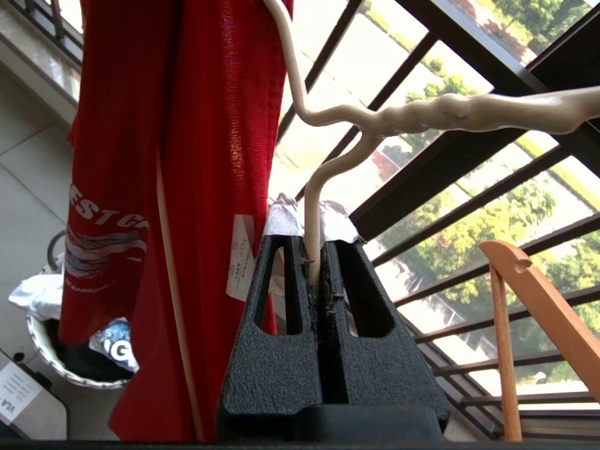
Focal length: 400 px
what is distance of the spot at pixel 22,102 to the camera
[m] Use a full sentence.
The z-distance from the camera to the spot at pixel 22,102 is 1.491 metres.
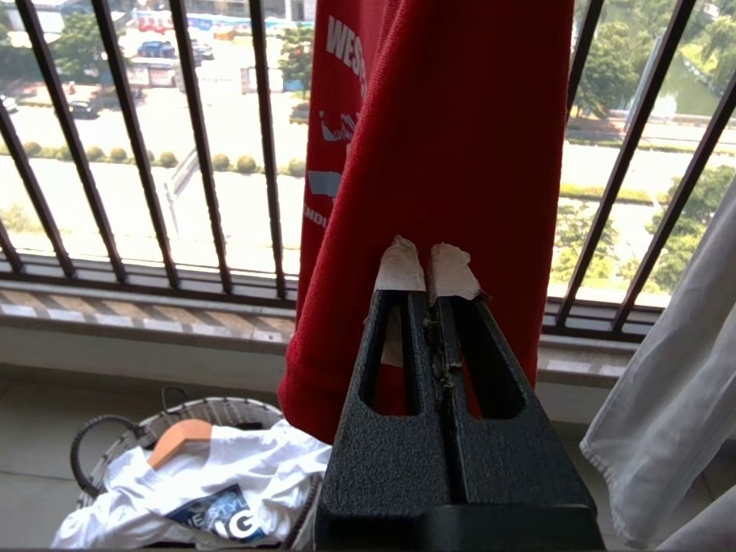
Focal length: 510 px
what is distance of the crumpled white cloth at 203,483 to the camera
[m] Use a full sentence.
The z-distance from the camera to the crumpled white cloth at 203,483 is 0.848 metres.
